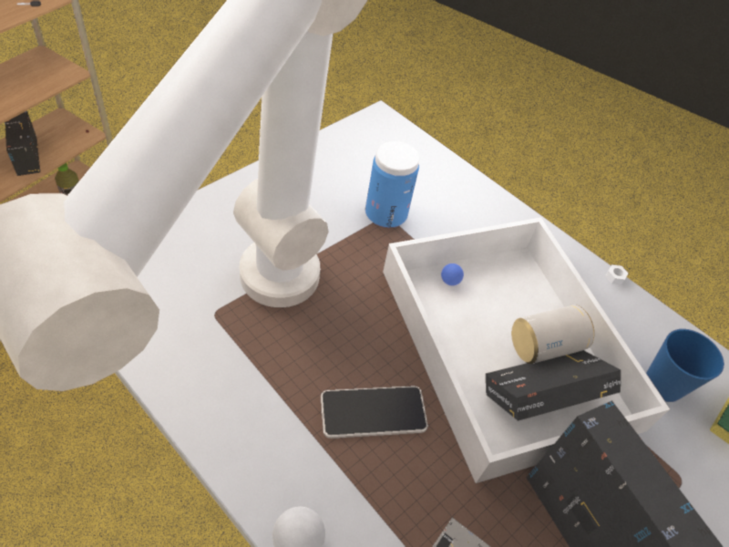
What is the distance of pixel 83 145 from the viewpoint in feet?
6.356

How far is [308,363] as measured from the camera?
987mm

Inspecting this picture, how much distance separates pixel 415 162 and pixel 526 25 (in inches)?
109.96

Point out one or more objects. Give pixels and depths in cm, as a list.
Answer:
- can (552, 334): 96.3 cm
- nut (619, 276): 116.1 cm

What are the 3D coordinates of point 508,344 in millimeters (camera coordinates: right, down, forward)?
(243, 119, 1052)

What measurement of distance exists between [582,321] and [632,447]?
0.276 m

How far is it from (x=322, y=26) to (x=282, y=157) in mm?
200

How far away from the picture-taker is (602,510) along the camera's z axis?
761 mm

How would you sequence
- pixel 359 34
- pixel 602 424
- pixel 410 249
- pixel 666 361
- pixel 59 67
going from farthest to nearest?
pixel 359 34 > pixel 59 67 > pixel 410 249 > pixel 666 361 > pixel 602 424

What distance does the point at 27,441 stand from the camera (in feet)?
5.885

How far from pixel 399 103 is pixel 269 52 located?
8.272 feet

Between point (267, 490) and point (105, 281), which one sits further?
point (267, 490)

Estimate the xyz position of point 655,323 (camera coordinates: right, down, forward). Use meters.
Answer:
(0.523, 0.089, 1.123)

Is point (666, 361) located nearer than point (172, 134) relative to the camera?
No

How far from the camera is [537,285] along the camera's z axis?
3.744 ft

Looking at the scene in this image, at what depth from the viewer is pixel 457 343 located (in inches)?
40.98

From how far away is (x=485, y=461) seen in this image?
851mm

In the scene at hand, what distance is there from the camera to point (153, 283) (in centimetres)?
105.1
